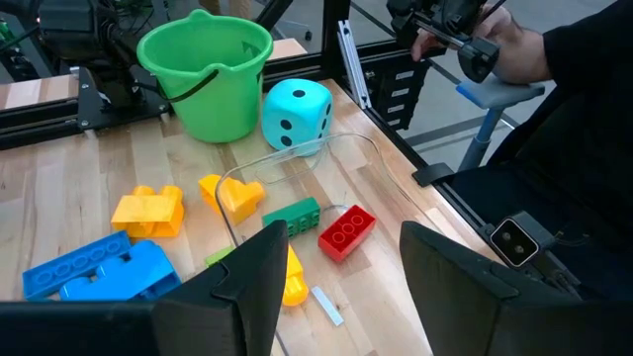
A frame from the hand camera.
### Would the gripper, opening to 1.9 inches, be wide enough for the small red plastic brick located at (348,231)?
(A) No
(B) Yes
B

### The small red plastic brick located at (348,231) needs to end up where the cyan die located at (298,103) is; how far left/right, up/down and forward/back should it go by the camera's axes?
(A) 2.3 inches left, 6.2 inches down, 2.6 inches forward
(B) 2.3 inches right, 6.2 inches down, 2.6 inches forward
(C) 2.3 inches right, 6.2 inches up, 2.6 inches forward
(D) 2.3 inches left, 6.2 inches up, 2.6 inches forward
D

### With respect to the cyan die located at (298,103), does the green plastic brick located at (300,214) appear down or up in the frame?
(A) up
(B) down
B

